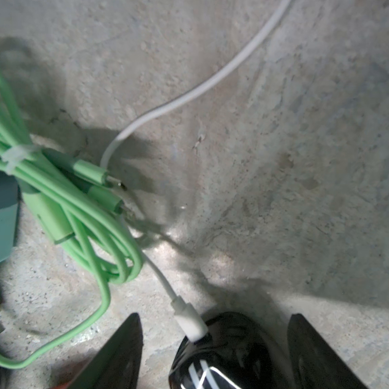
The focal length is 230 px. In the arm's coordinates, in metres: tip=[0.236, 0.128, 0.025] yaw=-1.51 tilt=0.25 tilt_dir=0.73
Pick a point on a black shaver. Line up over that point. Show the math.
Black shaver: at (218, 363)
Spot straight below the gripper: (220, 288)
Offset right in the image ≈ 0.002 m
Offset up in the image ≈ -0.014 m
Image right, in the arm's axes = (cos(yaw), sin(yaw)) = (cos(-1.51), sin(-1.51)) = (0.061, -0.998)
Image up, in the arm's axes = (-sin(yaw), cos(yaw)) = (0.998, 0.061)
Move = offset right · image right + offset up · image up = 0.002 · (0.061, -0.998) + (-0.014) · (0.998, 0.061) = (-0.014, -0.003) m
New position = tip + move = (0.236, 0.128) + (-0.014, -0.003) = (0.222, 0.125) m
Distance to move = √((-0.014)² + (-0.003)²) = 0.014 m
Lined up before moving (within 0.02 m)? 0.014 < 0.02, so yes
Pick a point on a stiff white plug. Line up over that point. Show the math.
Stiff white plug: at (189, 323)
Spot straight below the gripper: (220, 288)
Offset right in the image ≈ -0.012 m
Offset up in the image ≈ -0.007 m
Image right, in the arm's axes = (cos(yaw), sin(yaw)) = (cos(-1.51), sin(-1.51)) = (0.061, -0.998)
Image up, in the arm's axes = (-sin(yaw), cos(yaw)) = (0.998, 0.061)
Move = offset right · image right + offset up · image up = -0.012 · (0.061, -0.998) + (-0.007) · (0.998, 0.061) = (-0.008, 0.012) m
New position = tip + move = (0.236, 0.128) + (-0.008, 0.012) = (0.228, 0.140) m
Distance to move = √((-0.008)² + 0.012²) = 0.014 m
Lined up before moving (within 0.02 m)? 0.014 < 0.02, so yes
